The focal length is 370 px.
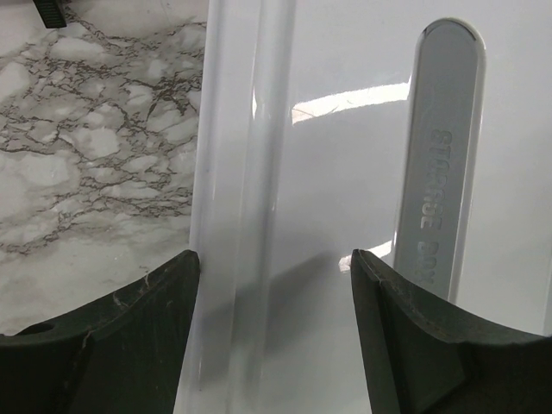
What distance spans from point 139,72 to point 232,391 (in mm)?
236

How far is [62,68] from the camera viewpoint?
27.8 centimetres

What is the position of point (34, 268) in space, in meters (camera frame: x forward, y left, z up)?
(0.285, 0.180, -0.046)

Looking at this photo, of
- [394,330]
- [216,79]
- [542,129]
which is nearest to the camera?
[394,330]

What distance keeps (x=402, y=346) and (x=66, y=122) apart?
0.285 m

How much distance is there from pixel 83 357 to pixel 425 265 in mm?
149

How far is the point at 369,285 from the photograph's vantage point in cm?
11.5

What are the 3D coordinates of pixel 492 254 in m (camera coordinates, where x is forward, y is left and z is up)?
(0.179, -0.108, -0.024)

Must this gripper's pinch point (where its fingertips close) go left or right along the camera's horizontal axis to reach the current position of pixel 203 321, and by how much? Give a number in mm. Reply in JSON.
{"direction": "left", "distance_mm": 30}

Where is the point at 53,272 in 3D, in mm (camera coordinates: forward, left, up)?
(287, 167, -49)

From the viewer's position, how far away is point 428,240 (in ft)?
0.562

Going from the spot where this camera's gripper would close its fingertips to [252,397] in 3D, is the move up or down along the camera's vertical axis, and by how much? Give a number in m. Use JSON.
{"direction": "down", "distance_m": 0.063}

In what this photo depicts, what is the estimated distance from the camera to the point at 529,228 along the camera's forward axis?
0.598ft

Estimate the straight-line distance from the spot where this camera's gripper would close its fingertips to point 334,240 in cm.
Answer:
2.9

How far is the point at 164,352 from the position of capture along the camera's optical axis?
0.106 m

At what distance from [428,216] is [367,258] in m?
0.057

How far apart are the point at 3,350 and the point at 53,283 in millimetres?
278

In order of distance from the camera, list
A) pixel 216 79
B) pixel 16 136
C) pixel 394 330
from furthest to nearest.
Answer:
pixel 16 136
pixel 216 79
pixel 394 330

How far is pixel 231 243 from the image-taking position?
0.502 feet

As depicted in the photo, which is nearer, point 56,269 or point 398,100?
point 398,100

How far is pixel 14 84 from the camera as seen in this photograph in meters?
0.273

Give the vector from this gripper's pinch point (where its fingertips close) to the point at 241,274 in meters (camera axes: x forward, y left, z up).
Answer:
(0.007, 0.015, -0.007)

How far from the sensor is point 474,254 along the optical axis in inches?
6.99

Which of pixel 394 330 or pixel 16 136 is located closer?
pixel 394 330

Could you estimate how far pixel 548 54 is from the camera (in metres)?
0.177

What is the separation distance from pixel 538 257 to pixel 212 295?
0.165 meters

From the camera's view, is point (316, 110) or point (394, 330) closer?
point (394, 330)
